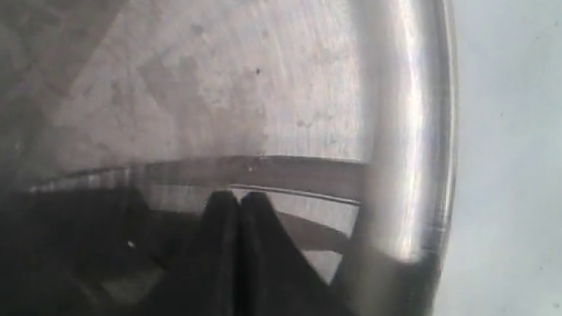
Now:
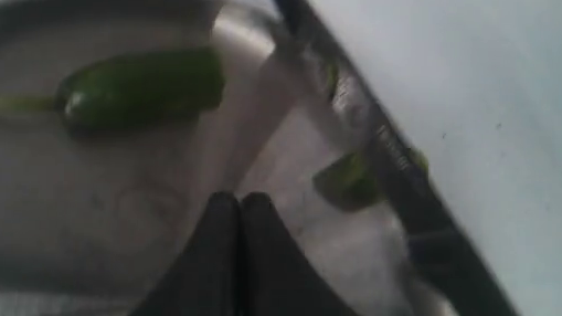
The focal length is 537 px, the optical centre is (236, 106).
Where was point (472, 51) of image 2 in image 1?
out of view
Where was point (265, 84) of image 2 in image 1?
out of view
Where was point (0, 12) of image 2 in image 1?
out of view
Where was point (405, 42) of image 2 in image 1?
out of view
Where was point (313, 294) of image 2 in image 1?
on the gripper
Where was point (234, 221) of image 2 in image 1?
on the gripper
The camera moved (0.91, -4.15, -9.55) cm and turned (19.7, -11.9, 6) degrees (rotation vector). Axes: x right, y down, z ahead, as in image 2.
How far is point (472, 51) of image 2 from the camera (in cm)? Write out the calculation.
In image 1: out of view, so can't triangulate
Depth ≈ 32.5 cm
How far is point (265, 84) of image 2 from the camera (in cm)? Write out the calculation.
In image 1: out of view, so can't triangulate
Depth ≈ 25.0 cm
